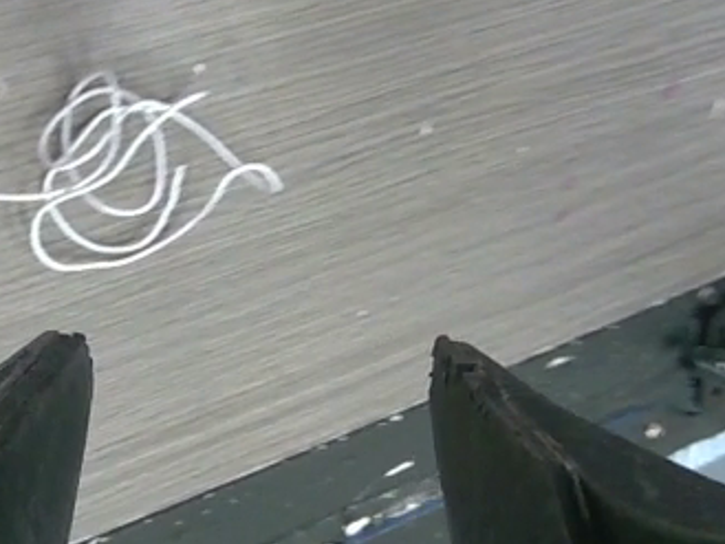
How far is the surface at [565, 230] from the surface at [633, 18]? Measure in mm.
93 mm

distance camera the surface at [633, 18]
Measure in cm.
36 cm

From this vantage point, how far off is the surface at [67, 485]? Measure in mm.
130 mm

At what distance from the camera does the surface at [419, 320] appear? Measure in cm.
37 cm

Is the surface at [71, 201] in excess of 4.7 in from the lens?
yes

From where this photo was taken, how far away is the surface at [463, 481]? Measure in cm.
13 cm

